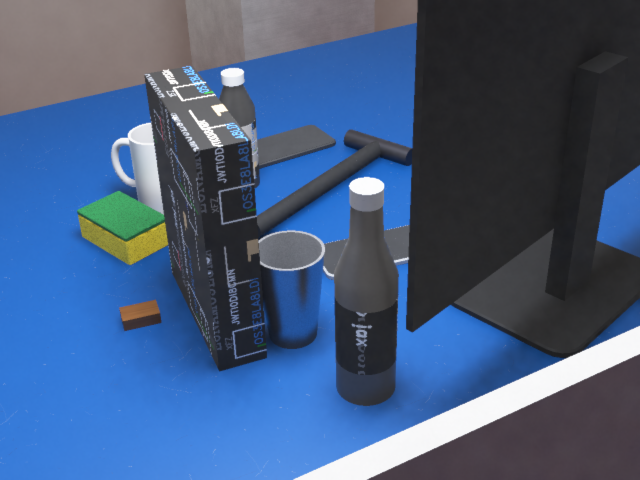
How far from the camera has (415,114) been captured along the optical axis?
701 millimetres

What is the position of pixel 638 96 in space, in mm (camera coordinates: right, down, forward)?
(358, -161, 995)

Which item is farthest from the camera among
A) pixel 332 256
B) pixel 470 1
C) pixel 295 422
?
pixel 332 256

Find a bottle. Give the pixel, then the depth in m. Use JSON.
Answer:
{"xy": [366, 302], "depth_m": 0.801}

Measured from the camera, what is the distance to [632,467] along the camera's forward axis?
0.63 m

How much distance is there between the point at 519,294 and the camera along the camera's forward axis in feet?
3.28

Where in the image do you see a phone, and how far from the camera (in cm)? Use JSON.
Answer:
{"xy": [292, 145], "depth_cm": 133.0}

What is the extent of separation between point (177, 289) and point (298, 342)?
18.4 centimetres

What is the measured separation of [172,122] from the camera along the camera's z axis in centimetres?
84.3

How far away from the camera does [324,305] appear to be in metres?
1.01

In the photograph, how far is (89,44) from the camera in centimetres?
353.1

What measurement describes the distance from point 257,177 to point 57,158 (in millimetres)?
323

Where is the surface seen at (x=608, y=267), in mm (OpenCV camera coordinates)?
(339, 32, 1040)

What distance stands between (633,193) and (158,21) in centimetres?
275.1

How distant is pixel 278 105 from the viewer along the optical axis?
1473mm

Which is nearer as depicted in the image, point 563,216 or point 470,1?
point 470,1

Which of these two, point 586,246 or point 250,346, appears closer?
point 250,346

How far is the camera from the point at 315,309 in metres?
0.93

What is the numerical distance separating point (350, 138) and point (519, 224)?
1.547ft
